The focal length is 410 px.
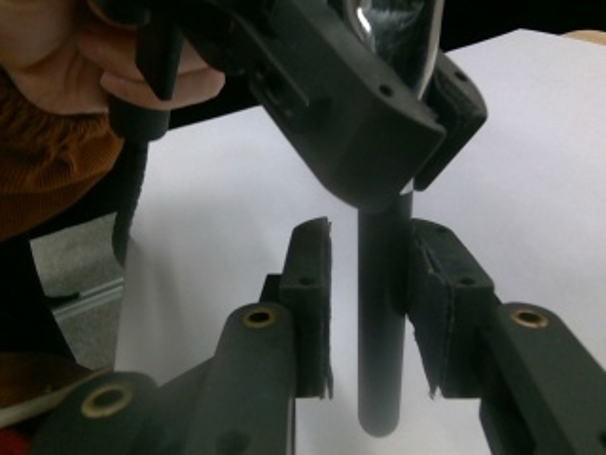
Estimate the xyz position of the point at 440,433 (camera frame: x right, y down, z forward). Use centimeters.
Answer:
(5.5, 8.1, 15.9)

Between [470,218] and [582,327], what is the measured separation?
3.64 inches

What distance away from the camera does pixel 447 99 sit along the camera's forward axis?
0.080 meters

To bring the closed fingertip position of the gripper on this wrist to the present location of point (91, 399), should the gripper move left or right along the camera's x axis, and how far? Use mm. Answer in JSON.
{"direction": "left", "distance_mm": 47}

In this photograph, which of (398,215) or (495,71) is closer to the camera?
(398,215)

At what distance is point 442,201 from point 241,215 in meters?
0.145

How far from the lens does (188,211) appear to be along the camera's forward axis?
332 mm

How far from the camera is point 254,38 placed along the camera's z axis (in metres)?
0.079

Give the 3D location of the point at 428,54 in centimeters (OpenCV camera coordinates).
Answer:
(2.5, -3.5, 8.0)

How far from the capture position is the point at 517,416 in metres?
0.058

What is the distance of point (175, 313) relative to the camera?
245mm

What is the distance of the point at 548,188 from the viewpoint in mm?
257

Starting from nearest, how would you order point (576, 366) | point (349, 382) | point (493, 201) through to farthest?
point (576, 366) → point (349, 382) → point (493, 201)

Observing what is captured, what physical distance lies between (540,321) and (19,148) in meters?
0.211

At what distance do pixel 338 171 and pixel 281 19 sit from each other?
0.030 meters

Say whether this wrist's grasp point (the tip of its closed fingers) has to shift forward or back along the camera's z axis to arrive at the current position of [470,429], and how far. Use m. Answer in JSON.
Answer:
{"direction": "forward", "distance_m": 0.046}

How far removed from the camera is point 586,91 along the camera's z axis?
13.62 inches

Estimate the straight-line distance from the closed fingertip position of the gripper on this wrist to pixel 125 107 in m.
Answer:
0.114

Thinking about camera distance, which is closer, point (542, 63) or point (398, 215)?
point (398, 215)

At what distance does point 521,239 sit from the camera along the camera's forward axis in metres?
0.228

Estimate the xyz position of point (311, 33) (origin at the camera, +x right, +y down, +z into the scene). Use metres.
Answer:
(0.002, -0.034, 0.072)

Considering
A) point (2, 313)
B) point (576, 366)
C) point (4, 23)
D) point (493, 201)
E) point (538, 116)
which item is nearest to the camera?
point (576, 366)

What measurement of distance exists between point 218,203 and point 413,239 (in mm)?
261

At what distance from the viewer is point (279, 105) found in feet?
0.269

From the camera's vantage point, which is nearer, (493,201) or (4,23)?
(4,23)

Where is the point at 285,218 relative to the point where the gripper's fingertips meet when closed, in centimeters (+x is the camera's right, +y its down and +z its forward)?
(-2.9, -1.2, 18.4)
